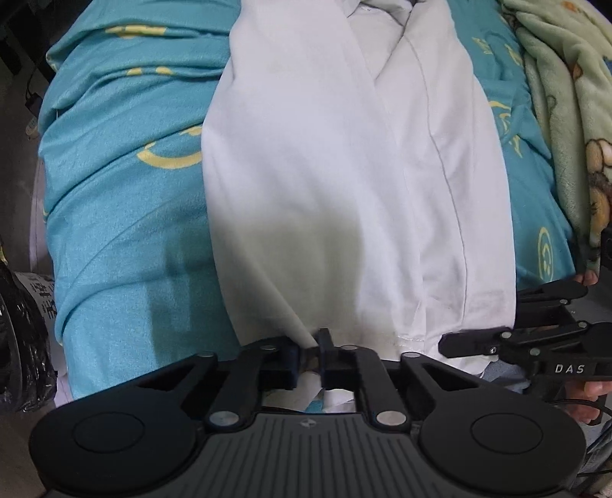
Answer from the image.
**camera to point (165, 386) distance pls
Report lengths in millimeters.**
About 77 mm.

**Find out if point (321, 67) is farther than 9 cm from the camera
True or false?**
True

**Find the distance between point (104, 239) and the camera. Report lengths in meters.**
0.146 m or so.

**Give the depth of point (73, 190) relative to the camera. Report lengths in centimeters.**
14.2 cm.

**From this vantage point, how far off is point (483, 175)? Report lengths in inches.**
Somewhere near 7.5 in.

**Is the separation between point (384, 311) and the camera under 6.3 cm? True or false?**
False

